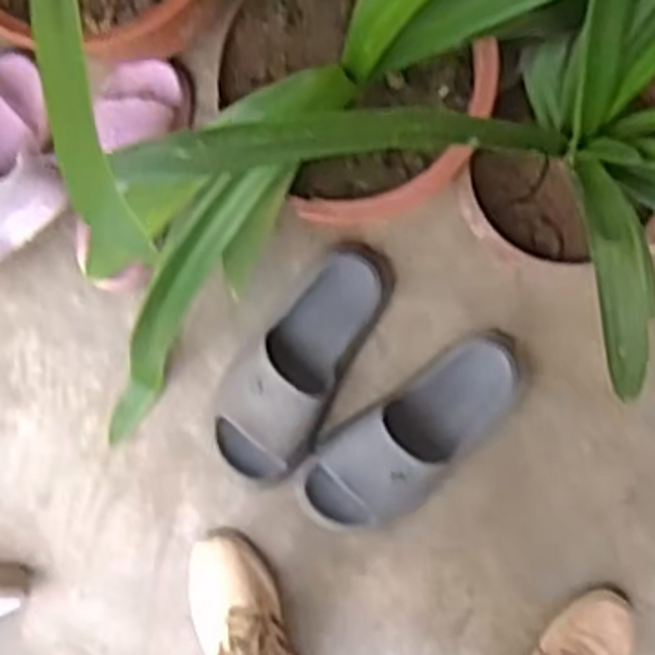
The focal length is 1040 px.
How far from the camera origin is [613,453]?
1120 mm

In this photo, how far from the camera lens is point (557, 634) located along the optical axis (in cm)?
109.2

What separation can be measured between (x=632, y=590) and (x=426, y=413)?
312 millimetres

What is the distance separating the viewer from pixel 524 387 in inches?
43.87

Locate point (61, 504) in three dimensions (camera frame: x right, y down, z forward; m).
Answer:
(-0.295, 0.197, 1.170)

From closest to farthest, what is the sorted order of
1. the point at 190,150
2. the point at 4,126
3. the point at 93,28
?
the point at 190,150, the point at 93,28, the point at 4,126

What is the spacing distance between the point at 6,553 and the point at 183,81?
551mm

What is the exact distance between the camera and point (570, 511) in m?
1.13

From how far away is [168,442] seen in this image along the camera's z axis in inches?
45.46

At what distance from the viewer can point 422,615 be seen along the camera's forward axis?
1.14 meters

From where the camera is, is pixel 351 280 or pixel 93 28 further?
pixel 351 280

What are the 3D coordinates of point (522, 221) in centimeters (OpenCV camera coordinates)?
(19.2, -10.4, 102.0)

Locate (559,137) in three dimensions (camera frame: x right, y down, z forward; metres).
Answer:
(0.213, -0.174, 0.949)

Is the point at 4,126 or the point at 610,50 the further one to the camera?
the point at 4,126

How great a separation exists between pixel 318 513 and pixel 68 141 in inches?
21.95

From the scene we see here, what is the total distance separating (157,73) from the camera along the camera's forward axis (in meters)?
1.12

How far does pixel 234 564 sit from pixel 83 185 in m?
0.55

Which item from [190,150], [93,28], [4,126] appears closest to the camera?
[190,150]

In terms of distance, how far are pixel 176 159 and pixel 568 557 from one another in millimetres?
625

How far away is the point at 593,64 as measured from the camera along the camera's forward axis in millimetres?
835

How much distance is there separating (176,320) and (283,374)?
125 millimetres

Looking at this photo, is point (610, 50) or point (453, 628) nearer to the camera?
point (610, 50)

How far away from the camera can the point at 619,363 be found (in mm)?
836
